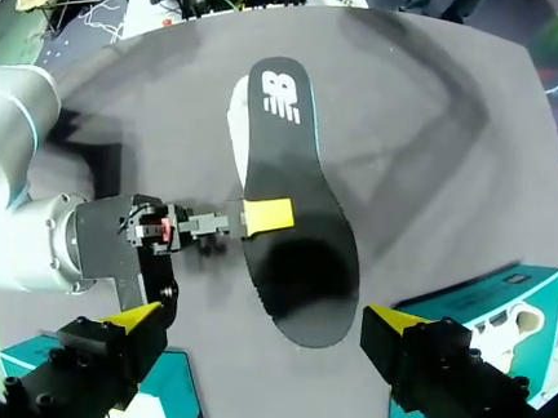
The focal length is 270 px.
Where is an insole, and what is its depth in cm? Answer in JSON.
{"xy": [299, 160], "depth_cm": 21.8}
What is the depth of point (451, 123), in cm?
44.3
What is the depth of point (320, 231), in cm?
21.1
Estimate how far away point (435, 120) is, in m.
0.441
